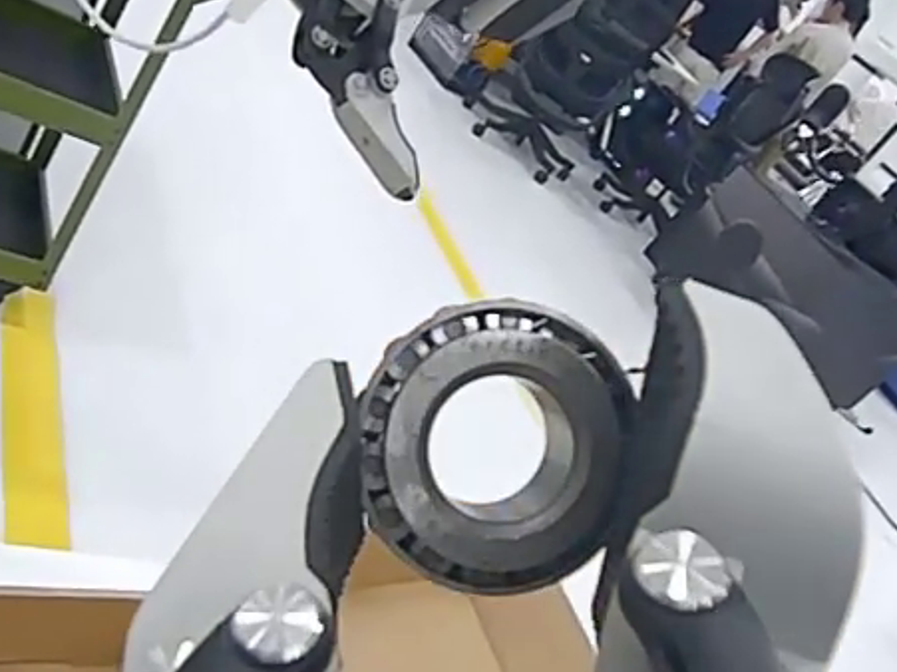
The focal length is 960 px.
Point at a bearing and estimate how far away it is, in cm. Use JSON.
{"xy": [581, 480], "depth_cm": 12.1}
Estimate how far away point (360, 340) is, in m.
2.191
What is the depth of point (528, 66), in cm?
387.3
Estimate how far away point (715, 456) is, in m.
0.099
